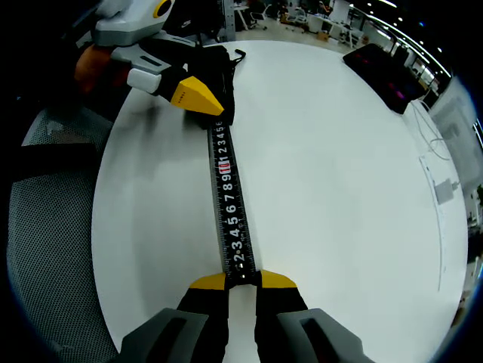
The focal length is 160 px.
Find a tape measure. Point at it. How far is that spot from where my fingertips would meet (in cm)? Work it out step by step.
Where the fingertips would meet: pixel (247, 266), depth ~ 12.5 cm
Tape measure: pixel (234, 234), depth ~ 11.5 cm
Ahead = object depth - fingertip depth = 11.5 - 12.5 = -1.0 cm
Right of the fingertips ~ -1.0 cm
Down from the fingertips ~ -3.2 cm
Distance = sqrt(ahead**2 + right**2 + down**2) = sqrt((-1.0)**2 + (-1.0)**2 + (-3.2)**2) = 3.5 cm
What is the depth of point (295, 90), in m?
0.19
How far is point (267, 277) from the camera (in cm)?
9.0
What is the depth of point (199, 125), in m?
0.18
